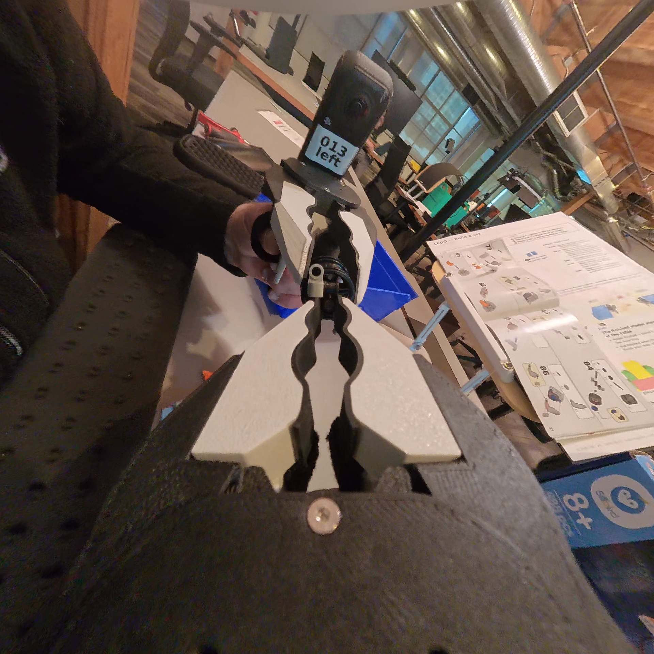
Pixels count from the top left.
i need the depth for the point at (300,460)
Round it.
About 30 cm from the camera.
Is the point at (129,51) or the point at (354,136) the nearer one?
It's the point at (354,136).
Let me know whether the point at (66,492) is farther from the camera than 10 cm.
yep
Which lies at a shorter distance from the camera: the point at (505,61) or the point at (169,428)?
Pretty sure it's the point at (169,428).
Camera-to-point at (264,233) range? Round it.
It's 22 cm away.
